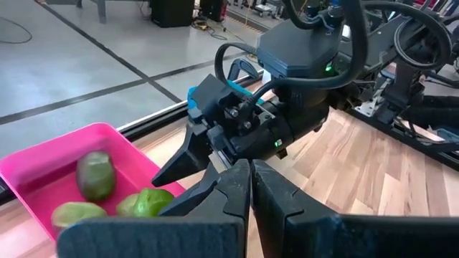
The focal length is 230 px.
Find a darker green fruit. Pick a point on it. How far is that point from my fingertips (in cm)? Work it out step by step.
Where the fingertips would meet: at (252, 171), depth ≈ 11.0 cm
Darker green fruit: at (96, 178), depth ≈ 28.3 cm
Ahead = object depth − fingertip depth = 28.3 − 11.0 = 17.3 cm
Right of the fingertips ≈ -17.5 cm
Down from the fingertips ≈ 3.9 cm
Straight-line distance = √(ahead² + right² + down²) = √(17.3² + (-17.5)² + 3.9²) = 24.9 cm
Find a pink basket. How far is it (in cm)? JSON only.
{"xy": [37, 169], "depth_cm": 28.6}
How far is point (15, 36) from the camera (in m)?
2.23
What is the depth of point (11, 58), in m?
1.94
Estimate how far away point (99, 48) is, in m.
2.45
